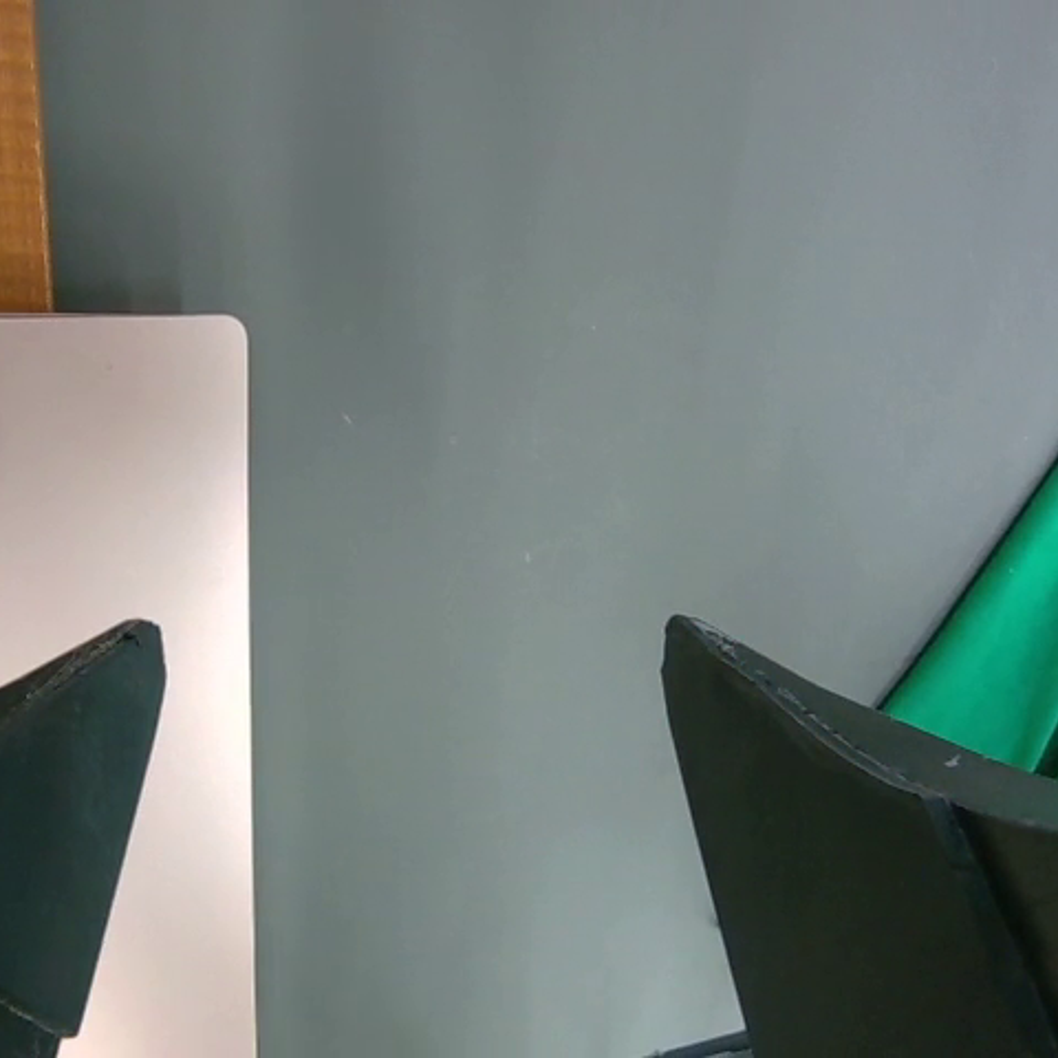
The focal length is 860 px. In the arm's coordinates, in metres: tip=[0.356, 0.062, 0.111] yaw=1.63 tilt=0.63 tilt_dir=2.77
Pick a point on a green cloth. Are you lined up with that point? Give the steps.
Green cloth: at (1001, 684)
Where the gripper would land if lowered straight down: (311, 500)
Error right in the picture ≈ 0.271 m
Error up in the picture ≈ -0.099 m
Picture right, in the arm's axes = (cos(yaw), sin(yaw)) = (cos(1.63), sin(1.63)) = (-0.059, 0.998)
Picture up, in the arm's axes = (-sin(yaw), cos(yaw)) = (-0.998, -0.059)
Move = error right · picture right + error up · picture up = 0.271 · (-0.059, 0.998) + (-0.099) · (-0.998, -0.059) = (0.083, 0.276) m
Target = tip + move = (0.356, 0.062) + (0.083, 0.276) = (0.439, 0.338) m
Length of the move = √(0.083² + 0.276²) = 0.288 m
Lined up (within 0.02 m)? 0.288 ≥ 0.02, so no
